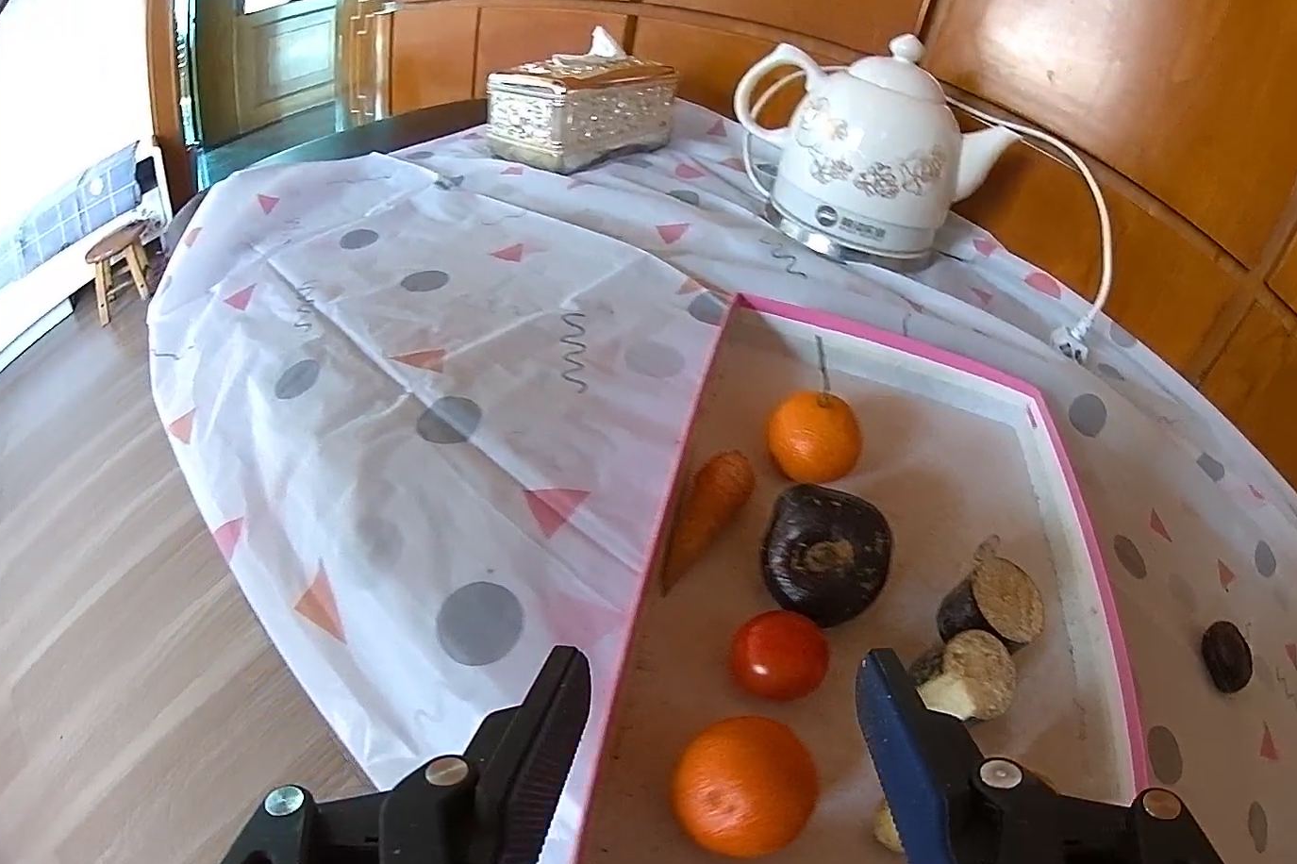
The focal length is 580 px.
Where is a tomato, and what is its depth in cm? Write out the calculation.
Position in the image: (779, 655)
Edge pixels: (731, 641), (827, 670)
Apparent size = sqrt((827 - 731)^2 + (670 - 641)^2) = 100 px
Actual size ≈ 3.2 cm
Distance from the camera = focal length * actual size / apparent size = 580 * 3.2 / 100 = 18.6 cm
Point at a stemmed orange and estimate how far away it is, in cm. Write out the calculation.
Position in the image: (814, 435)
Edge pixels: (767, 436), (844, 401)
Apparent size = sqrt((844 - 767)^2 + (436 - 401)^2) = 85 px
Actual size ≈ 3.6 cm
Distance from the camera = focal length * actual size / apparent size = 580 * 3.6 / 85 = 24.6 cm
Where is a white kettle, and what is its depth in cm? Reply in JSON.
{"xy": [867, 164], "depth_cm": 36.8}
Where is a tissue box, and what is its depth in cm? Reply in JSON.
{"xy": [579, 112], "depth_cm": 42.6}
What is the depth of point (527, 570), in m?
0.20
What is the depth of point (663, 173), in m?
0.48
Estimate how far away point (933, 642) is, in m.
0.21
